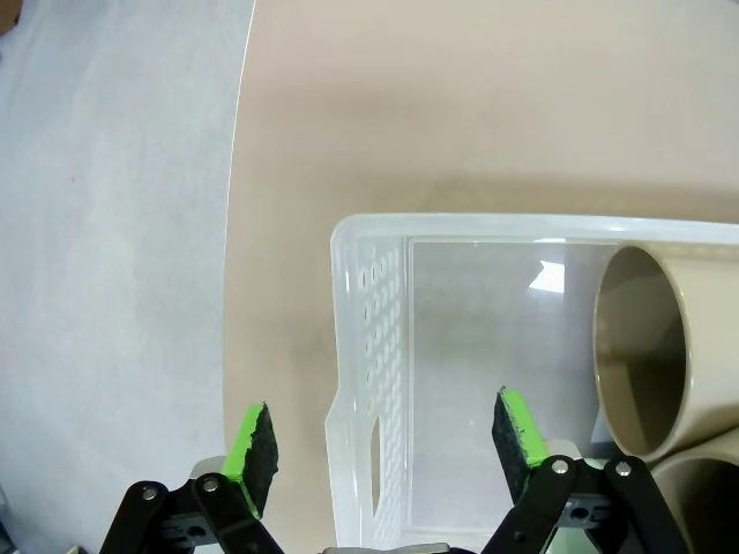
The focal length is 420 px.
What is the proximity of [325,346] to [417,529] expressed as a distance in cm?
13.8

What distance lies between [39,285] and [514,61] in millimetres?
1539

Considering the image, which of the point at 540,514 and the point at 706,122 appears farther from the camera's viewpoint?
the point at 706,122

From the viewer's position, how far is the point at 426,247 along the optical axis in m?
0.205

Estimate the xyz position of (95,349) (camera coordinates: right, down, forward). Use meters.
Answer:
(-0.857, 0.204, 1.157)

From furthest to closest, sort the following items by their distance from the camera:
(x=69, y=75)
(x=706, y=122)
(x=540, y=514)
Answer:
(x=69, y=75), (x=706, y=122), (x=540, y=514)

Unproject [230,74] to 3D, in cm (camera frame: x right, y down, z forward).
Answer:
(-34.0, -55.3, 96.3)

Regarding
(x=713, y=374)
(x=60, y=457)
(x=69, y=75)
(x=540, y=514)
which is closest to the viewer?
(x=540, y=514)

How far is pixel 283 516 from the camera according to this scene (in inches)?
9.82

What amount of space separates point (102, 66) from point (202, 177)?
556 mm

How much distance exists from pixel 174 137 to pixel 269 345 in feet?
3.296

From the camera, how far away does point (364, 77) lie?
0.192m

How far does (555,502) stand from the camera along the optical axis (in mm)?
81

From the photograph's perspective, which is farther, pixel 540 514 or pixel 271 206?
pixel 271 206

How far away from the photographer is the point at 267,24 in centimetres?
19.1

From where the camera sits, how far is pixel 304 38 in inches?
7.54

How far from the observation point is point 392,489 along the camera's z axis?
22.4cm

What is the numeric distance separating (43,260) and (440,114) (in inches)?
57.46

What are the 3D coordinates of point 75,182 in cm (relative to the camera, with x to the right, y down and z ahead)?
(-89.0, -32.3, 107.1)

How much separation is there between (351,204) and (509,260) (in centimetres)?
8.4

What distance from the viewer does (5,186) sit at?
111.7cm

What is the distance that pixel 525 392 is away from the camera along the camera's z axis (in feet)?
0.698
